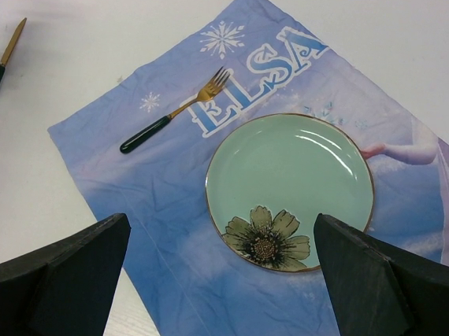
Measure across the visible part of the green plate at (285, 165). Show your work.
Real size ≈ 19.6 cm
Edge pixels: (224, 241), (350, 140)
Size in the image = √((350 − 224)² + (241 − 140)²) = 161 px
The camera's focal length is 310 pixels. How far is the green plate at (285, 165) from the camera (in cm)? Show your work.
Depth = focal length × real size / size in the image = 310 × 19.6 / 161 = 37.7 cm
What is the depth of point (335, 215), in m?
0.36
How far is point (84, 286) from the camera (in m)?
0.10
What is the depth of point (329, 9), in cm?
47.1
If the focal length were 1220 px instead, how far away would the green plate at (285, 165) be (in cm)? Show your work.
Depth = focal length × real size / size in the image = 1220 × 19.6 / 161 = 148.5 cm
